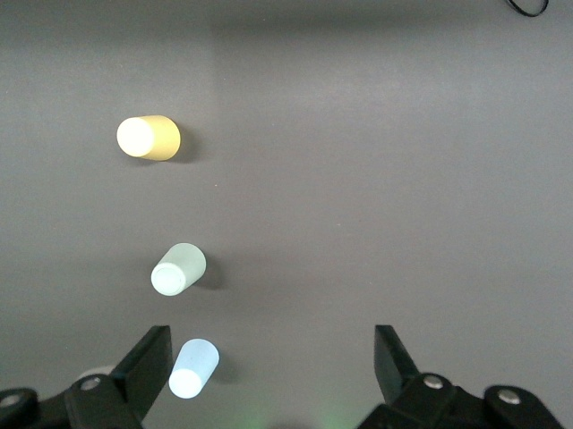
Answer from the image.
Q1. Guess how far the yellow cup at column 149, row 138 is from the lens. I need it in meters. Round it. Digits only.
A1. 0.51

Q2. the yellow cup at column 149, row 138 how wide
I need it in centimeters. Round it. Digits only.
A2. 7

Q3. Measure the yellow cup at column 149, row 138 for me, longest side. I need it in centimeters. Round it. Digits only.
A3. 10

